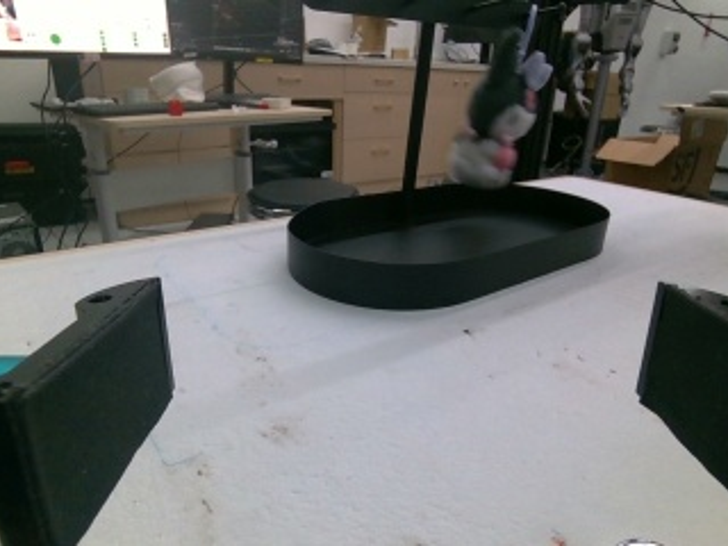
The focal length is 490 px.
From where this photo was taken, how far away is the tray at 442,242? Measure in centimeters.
approximately 41.6 centimeters
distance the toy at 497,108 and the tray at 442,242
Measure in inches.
approximately 5.1 inches
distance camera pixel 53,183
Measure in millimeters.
approximately 2318 millimeters
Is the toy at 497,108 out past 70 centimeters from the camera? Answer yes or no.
no
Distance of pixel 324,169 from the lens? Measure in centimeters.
approximately 304.3 centimeters
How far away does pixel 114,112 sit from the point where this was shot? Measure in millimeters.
approximately 1336 millimeters
